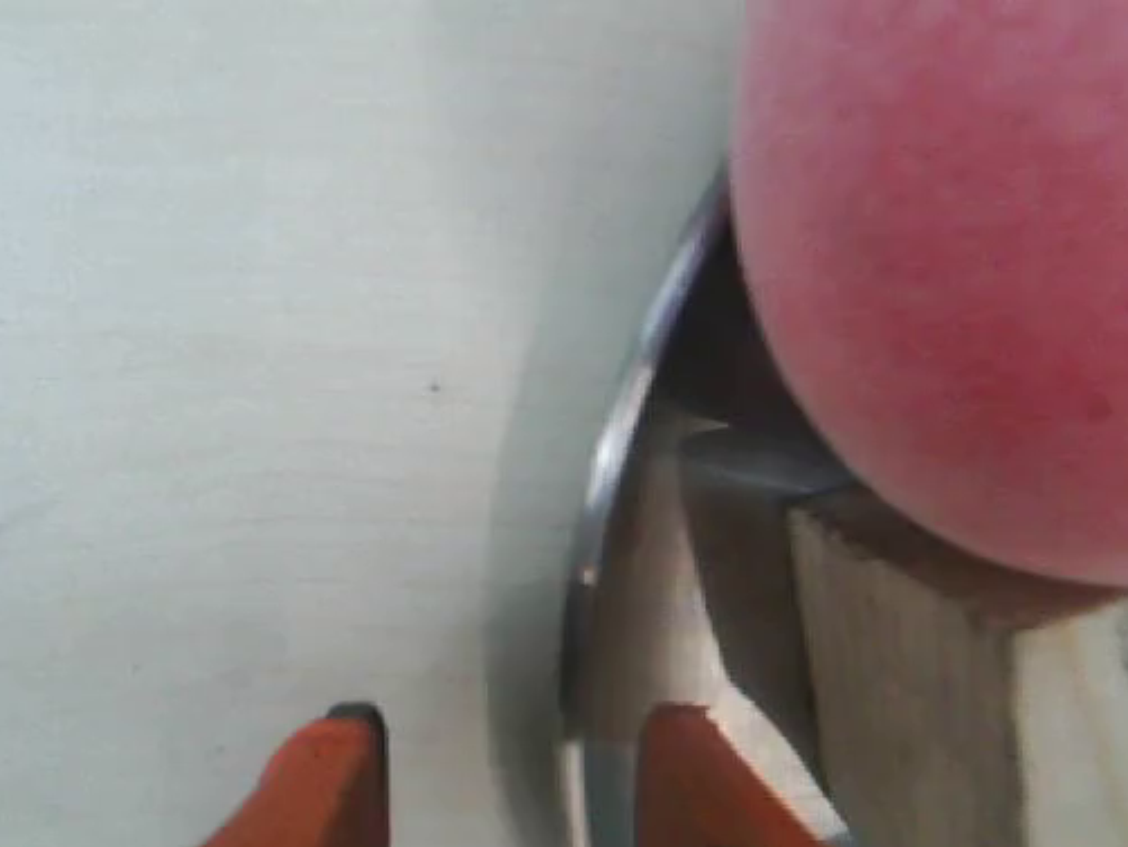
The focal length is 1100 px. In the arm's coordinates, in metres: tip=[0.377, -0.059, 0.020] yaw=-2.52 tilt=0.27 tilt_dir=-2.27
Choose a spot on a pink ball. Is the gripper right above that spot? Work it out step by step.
Pink ball: pixel (1007, 250)
Going straight down, the gripper lands at: (455, 653)
Gap right in the picture ≈ 0.031 m
Gap up in the picture ≈ 0.058 m
Picture right, in the arm's axes = (cos(yaw), sin(yaw)) = (cos(-2.52), sin(-2.52)) = (-0.813, -0.582)
Picture up, in the arm's axes = (-sin(yaw), cos(yaw)) = (0.582, -0.813)
Move = gap right * picture right + gap up * picture up = 0.031 * (-0.813, -0.582) + 0.058 * (0.582, -0.813) = (0.009, -0.065) m
Goal = tip + move = (0.377, -0.059) + (0.009, -0.065) = (0.386, -0.124) m
Length of the move = sqrt(0.009^2 + (-0.065)^2) = 0.066 m
Lined up (within 0.02 m)? 0.066 >= 0.02, so no
